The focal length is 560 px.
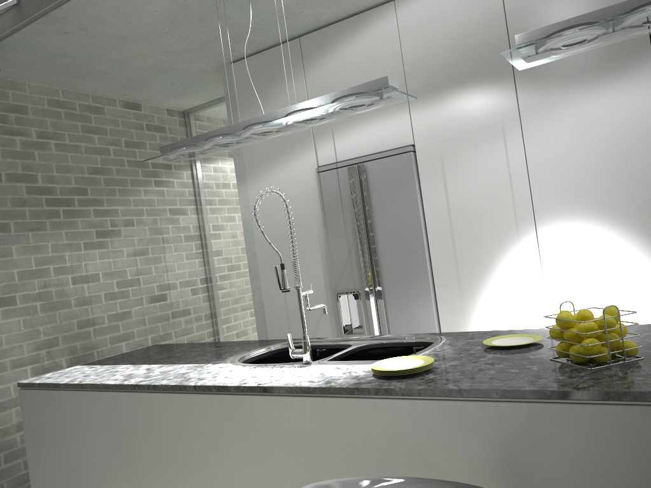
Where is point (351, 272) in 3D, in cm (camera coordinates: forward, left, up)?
(392, -18, -20)

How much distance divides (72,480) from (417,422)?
1843 mm

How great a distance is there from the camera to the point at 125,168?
493 cm

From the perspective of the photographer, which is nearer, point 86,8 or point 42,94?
point 86,8

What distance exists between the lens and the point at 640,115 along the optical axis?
2979 mm

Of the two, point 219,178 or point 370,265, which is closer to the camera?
point 370,265

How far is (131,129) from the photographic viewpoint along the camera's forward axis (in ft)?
16.6

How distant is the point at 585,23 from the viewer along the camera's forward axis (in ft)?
6.30

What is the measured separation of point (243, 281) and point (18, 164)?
213 centimetres

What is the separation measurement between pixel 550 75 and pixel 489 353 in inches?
75.7

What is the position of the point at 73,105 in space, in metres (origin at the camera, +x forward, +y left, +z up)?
(4.58, 2.05, 1.12)

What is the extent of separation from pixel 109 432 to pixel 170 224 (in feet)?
9.92

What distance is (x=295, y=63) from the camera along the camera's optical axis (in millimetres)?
4110

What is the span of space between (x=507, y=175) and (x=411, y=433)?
2.09 metres

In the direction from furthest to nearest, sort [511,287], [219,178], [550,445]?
[219,178]
[511,287]
[550,445]

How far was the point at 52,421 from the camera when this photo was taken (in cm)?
271

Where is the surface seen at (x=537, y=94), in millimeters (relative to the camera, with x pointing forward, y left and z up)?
(3245, -1220, 862)

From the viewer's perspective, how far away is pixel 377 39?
3754mm

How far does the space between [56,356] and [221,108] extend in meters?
2.62

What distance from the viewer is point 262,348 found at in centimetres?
283

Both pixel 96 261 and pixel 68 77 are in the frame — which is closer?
pixel 68 77

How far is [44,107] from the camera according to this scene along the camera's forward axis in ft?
14.3

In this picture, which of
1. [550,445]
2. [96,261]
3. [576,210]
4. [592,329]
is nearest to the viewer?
[550,445]
